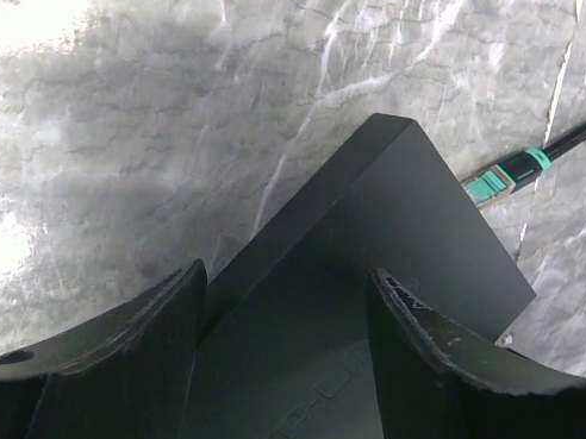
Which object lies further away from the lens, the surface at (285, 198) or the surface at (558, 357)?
The surface at (558, 357).

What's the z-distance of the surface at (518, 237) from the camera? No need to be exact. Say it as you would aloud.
Twenty-one centimetres.

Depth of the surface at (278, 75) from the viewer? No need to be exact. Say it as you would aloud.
Fifteen centimetres.

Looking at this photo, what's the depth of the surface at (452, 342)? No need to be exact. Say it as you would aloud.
Nine centimetres.

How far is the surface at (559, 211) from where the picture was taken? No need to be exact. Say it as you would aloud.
Twenty-one centimetres.

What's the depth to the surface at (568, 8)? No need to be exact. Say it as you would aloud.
Eighteen centimetres.

